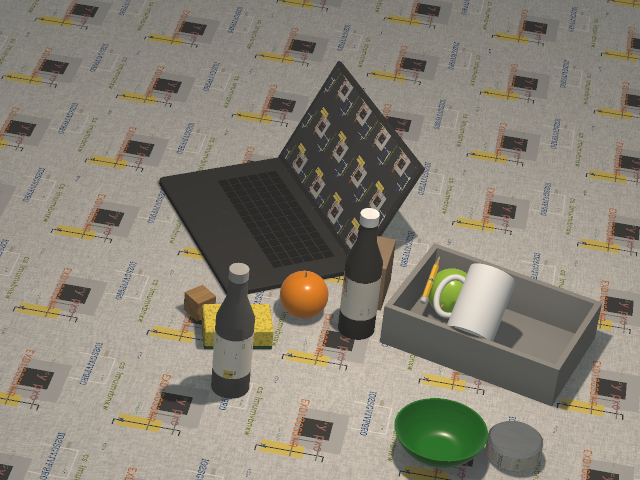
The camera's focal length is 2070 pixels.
depth to the laptop at pixel column 300, row 192 (metres) = 3.66
true distance the can at pixel column 514, row 446 to the laptop at pixel column 300, row 192 (metres) = 0.74
the block at pixel column 197, row 301 depth estimate (metres) = 3.34
distance between the bottle at pixel column 361, row 280 and the block at pixel column 197, row 301 (metres) = 0.27
the bottle at pixel column 361, row 280 camera depth (metres) = 3.28
camera range to point column 377, row 130 (metres) = 3.53
